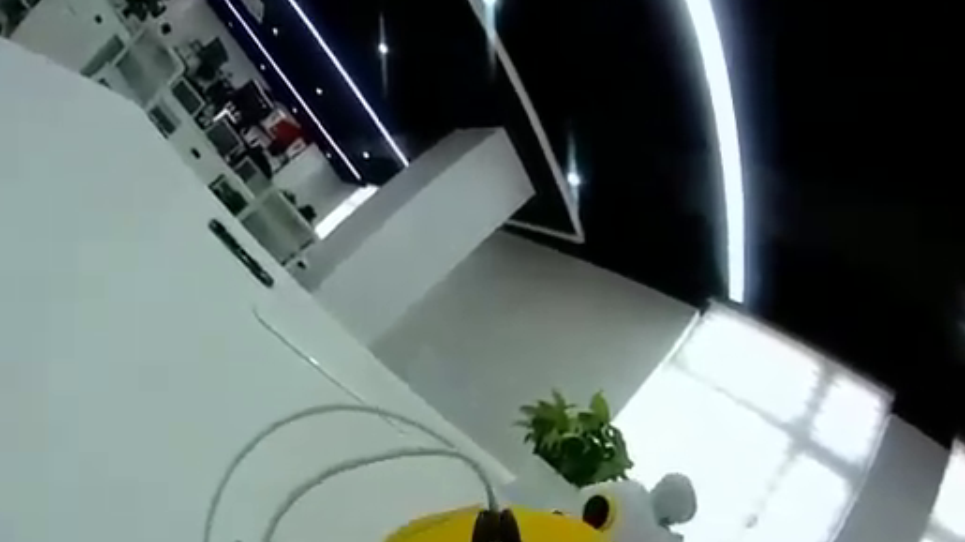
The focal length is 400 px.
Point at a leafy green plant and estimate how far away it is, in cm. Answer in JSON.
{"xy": [574, 437], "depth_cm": 93.0}
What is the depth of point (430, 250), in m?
2.843
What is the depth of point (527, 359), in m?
2.868
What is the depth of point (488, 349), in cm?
306.5
